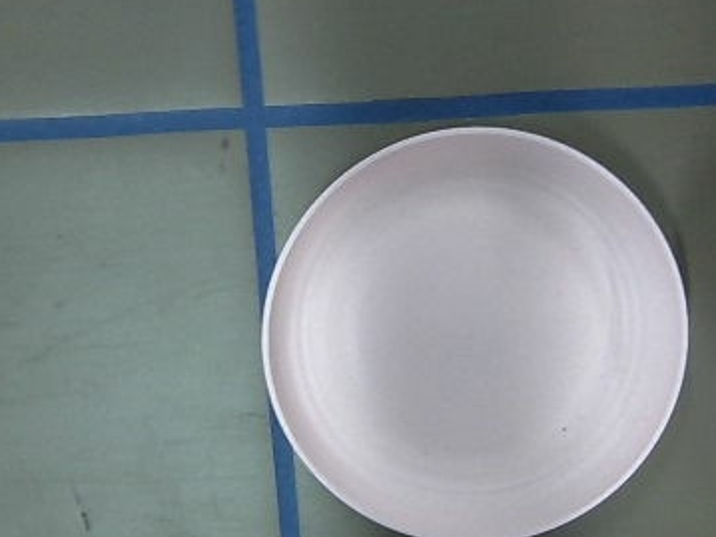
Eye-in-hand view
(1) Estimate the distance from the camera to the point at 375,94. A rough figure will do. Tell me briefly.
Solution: 44 cm.
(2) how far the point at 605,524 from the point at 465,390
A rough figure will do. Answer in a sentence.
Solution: My estimate is 11 cm.
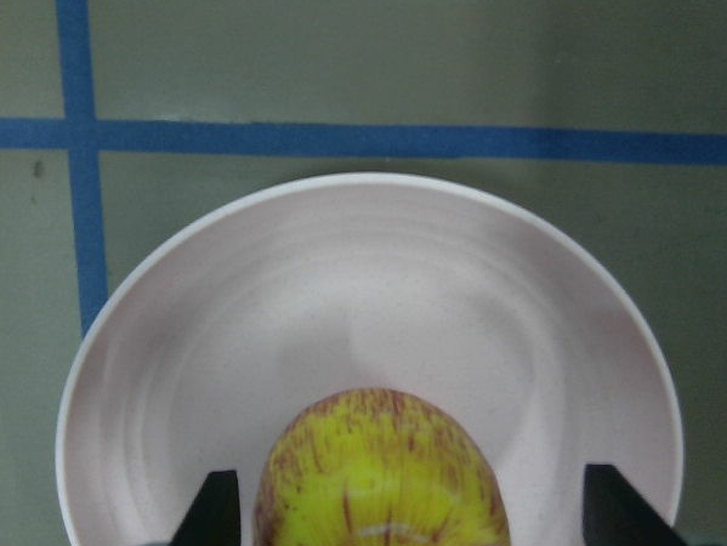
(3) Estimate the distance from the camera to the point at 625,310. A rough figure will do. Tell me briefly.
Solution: 17 cm.
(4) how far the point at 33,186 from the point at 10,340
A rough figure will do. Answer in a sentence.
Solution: My estimate is 6 cm.
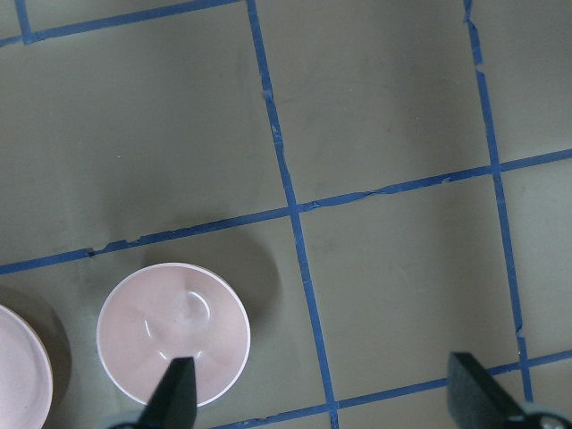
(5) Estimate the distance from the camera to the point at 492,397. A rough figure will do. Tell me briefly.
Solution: 12 cm.
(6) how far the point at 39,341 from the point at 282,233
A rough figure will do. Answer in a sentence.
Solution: My estimate is 29 cm.
